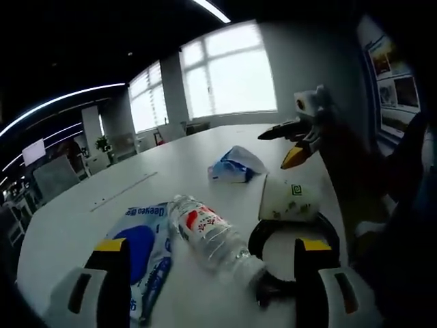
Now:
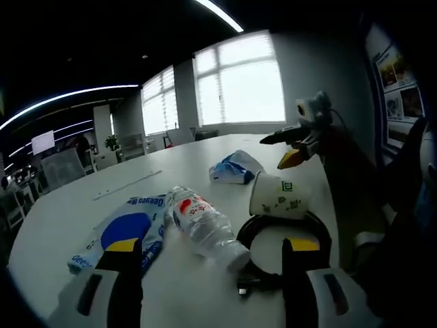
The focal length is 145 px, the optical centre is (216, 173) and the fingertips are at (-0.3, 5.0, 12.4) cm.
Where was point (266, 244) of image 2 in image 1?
[278, 248]
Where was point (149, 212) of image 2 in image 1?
[151, 223]
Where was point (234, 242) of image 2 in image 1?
[249, 256]
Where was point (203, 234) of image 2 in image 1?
[213, 247]
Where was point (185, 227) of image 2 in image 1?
[195, 244]
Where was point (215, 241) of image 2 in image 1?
[227, 253]
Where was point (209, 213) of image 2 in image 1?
[221, 228]
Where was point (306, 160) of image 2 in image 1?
[309, 157]
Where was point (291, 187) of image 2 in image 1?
[300, 191]
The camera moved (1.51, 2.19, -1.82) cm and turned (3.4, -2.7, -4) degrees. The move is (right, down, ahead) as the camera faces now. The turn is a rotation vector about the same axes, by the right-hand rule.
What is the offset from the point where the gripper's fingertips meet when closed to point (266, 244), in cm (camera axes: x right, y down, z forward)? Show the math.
Same point in image 1: (278, 248)
Lens distortion: too large to triangulate
Depth by eye ≈ 16.9 cm
Right of the camera ≈ 6.7 cm
Down from the camera ≈ 9.5 cm
From the fingertips = (right, down, depth) − fingertips = (6.7, 9.5, 16.9) − (-0.3, 5.0, 12.4) = (7.0, 4.5, 4.5) cm
Would the fingertips close on that exact spot? no
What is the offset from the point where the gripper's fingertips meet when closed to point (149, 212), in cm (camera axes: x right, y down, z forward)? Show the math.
Same point in image 1: (151, 223)
Lens distortion: too large to triangulate
Depth by eye ≈ 24.6 cm
Right of the camera ≈ -12.7 cm
Down from the camera ≈ 7.2 cm
From the fingertips = (right, down, depth) − fingertips = (-12.7, 7.2, 24.6) − (-0.3, 5.0, 12.4) = (-12.4, 2.2, 12.2) cm
Would the fingertips close on that exact spot? no
